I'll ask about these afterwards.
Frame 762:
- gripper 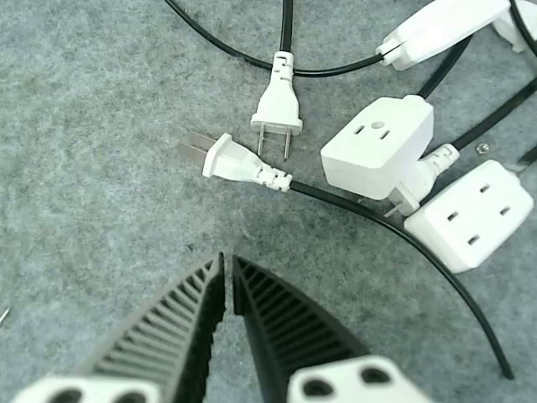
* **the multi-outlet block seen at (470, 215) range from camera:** 13.3 cm
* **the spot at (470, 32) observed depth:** 12.8 cm
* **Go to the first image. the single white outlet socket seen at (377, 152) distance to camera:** 12.2 cm
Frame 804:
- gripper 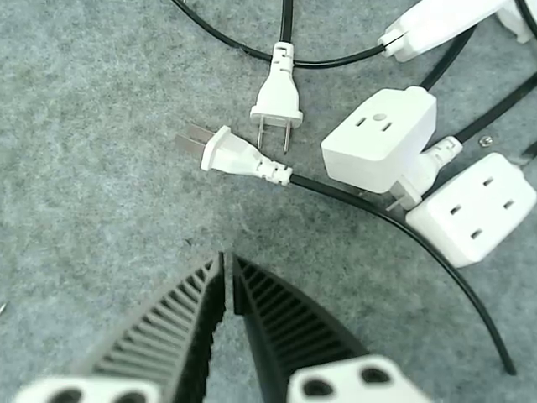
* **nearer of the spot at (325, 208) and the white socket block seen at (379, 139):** the white socket block seen at (379, 139)
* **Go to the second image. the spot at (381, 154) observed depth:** 11.7 cm
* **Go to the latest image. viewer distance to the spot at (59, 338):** 13.3 cm
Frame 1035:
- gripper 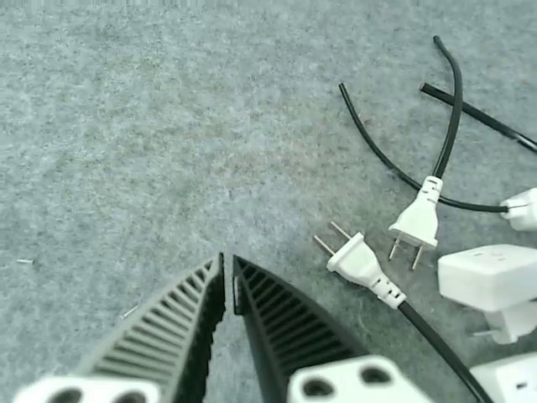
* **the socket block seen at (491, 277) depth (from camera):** 14.4 cm
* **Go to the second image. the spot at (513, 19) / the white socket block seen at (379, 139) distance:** 9.0 cm
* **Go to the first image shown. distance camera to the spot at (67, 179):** 14.6 cm
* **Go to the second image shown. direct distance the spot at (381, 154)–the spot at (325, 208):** 3.6 cm
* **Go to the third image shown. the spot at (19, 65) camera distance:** 17.8 cm
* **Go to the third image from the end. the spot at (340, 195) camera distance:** 15.0 cm
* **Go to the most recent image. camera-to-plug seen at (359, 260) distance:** 15.6 cm
